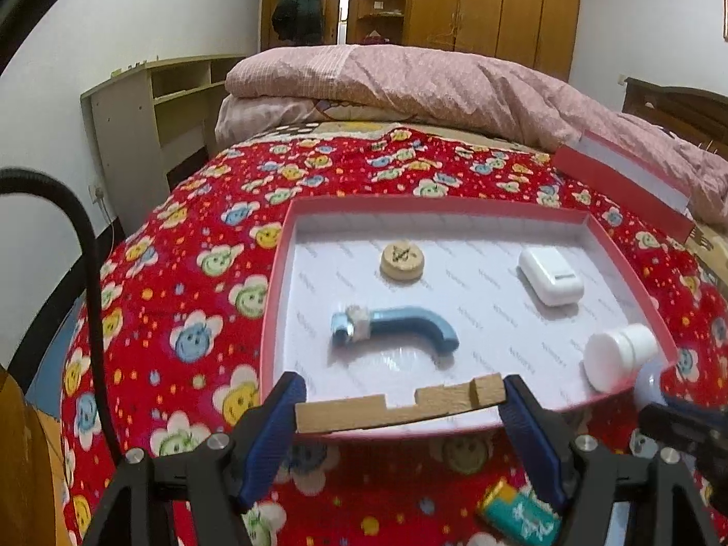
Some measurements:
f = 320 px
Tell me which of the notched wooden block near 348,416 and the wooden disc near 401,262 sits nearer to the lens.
the notched wooden block

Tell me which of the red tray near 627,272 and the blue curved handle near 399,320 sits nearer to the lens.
the blue curved handle

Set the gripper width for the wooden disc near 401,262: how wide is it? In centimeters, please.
3.1 cm

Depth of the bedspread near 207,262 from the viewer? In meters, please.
0.217 m

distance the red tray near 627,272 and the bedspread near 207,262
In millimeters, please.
355 mm

